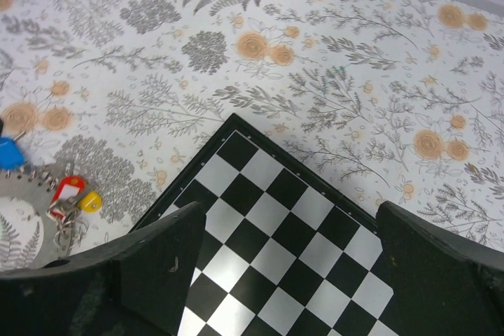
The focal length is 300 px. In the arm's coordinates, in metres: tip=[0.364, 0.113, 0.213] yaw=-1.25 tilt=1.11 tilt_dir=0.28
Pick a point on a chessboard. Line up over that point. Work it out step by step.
Chessboard: at (290, 279)
Spot straight below the gripper: (277, 227)
Gap right in the picture ≈ 0.014 m
Gap up in the picture ≈ -0.054 m
Picture right, in the arm's axes = (cos(yaw), sin(yaw)) = (cos(-1.25), sin(-1.25)) = (0.315, -0.949)
Picture up, in the arm's axes = (-sin(yaw), cos(yaw)) = (0.949, 0.315)
Move = gap right × picture right + gap up × picture up = 0.014 × (0.315, -0.949) + (-0.054) × (0.949, 0.315) = (-0.047, -0.030) m
Target = tip + move = (0.364, 0.113) + (-0.047, -0.030) = (0.317, 0.083) m
Distance to move = √((-0.047)² + (-0.030)²) = 0.056 m
Lined up to begin with (within 0.02 m)? 0.056 ≥ 0.02, so no
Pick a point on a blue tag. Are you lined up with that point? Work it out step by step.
Blue tag: at (10, 159)
Spot straight below the gripper: (277, 227)
Gap right in the picture ≈ -0.293 m
Gap up in the picture ≈ 0.073 m
Picture right, in the arm's axes = (cos(yaw), sin(yaw)) = (cos(-1.25), sin(-1.25)) = (0.315, -0.949)
Picture up, in the arm's axes = (-sin(yaw), cos(yaw)) = (0.949, 0.315)
Move = gap right × picture right + gap up × picture up = -0.293 × (0.315, -0.949) + 0.073 × (0.949, 0.315) = (-0.023, 0.301) m
Target = tip + move = (0.364, 0.113) + (-0.023, 0.301) = (0.341, 0.414) m
Distance to move = √((-0.023)² + 0.301²) = 0.302 m
Lined up (within 0.02 m)? 0.302 ≥ 0.02, so no
